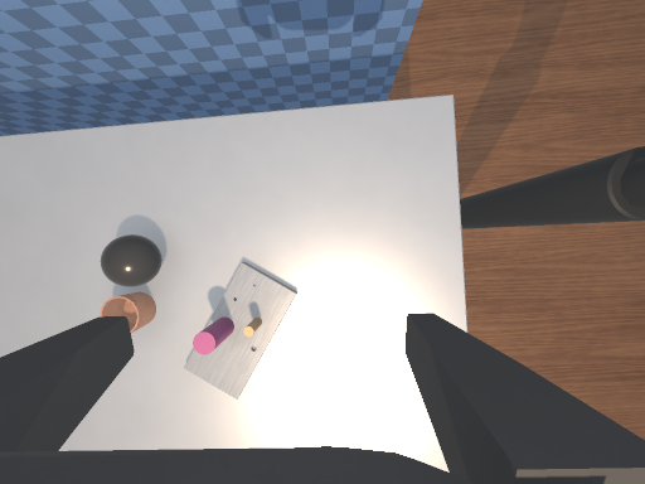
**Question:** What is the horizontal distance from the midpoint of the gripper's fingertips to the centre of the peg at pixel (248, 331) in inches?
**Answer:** 4.7 inches

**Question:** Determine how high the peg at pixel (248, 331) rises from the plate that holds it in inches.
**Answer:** 1.6 inches

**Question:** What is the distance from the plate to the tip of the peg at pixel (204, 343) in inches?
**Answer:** 2.5 inches

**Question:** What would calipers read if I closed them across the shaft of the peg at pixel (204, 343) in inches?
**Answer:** 1.0 inches

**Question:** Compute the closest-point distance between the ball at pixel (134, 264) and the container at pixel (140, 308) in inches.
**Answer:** 0.5 inches

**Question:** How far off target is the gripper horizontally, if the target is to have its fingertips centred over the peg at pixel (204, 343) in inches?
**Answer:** 6.2 inches

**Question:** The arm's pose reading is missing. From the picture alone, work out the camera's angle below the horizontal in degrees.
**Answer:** 87°

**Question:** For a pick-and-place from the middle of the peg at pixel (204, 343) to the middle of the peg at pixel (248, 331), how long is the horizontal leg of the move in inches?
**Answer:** 1.8 inches

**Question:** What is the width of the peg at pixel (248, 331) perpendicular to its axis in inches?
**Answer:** 0.5 inches

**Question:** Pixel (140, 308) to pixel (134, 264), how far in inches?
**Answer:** 2.6 inches

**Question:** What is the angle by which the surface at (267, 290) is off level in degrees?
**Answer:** 0°

